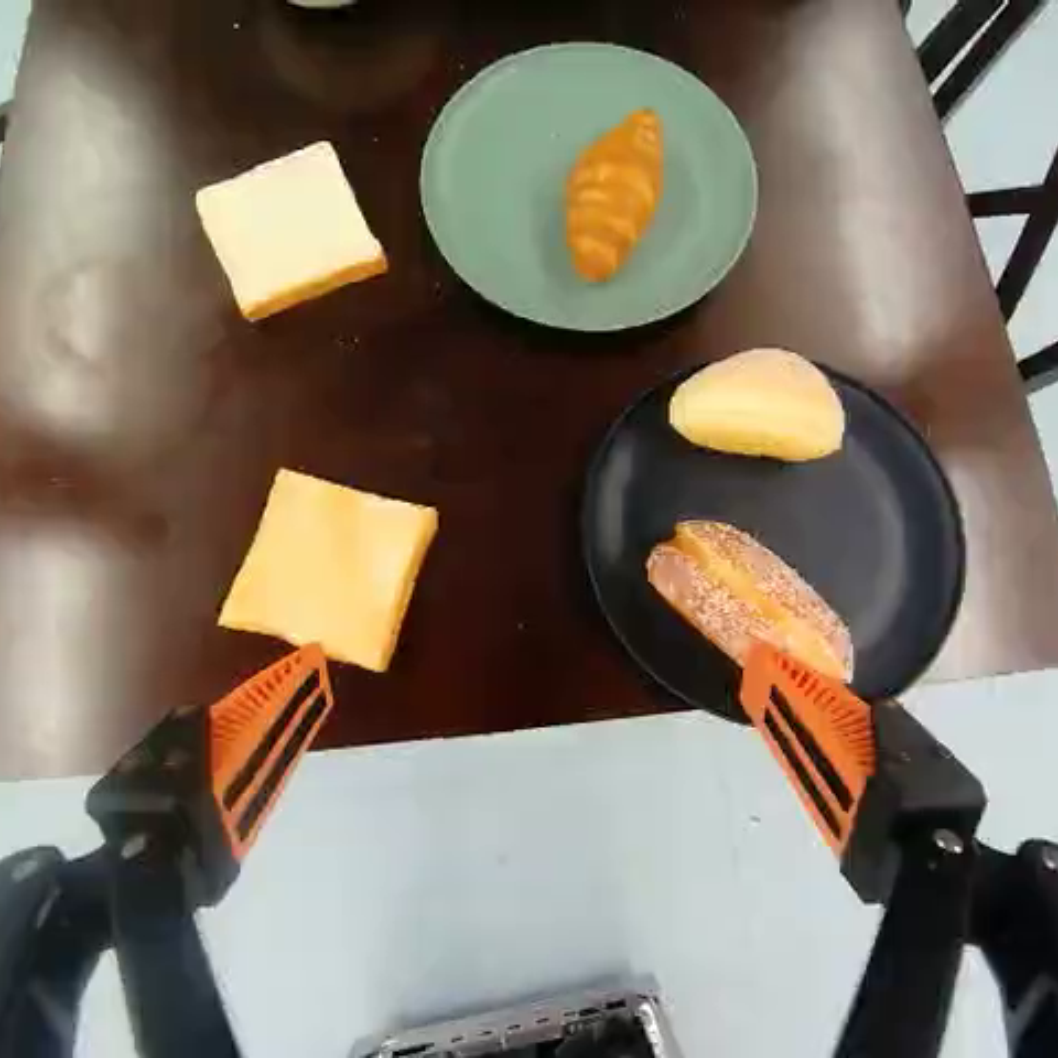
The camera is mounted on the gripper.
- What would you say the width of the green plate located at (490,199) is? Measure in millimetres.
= 259
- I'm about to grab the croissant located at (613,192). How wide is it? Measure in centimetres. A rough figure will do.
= 7
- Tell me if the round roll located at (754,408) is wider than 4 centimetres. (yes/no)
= Yes
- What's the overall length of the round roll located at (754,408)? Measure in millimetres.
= 109
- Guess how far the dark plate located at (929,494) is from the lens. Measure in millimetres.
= 363
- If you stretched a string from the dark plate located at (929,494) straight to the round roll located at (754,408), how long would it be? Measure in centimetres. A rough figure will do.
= 15
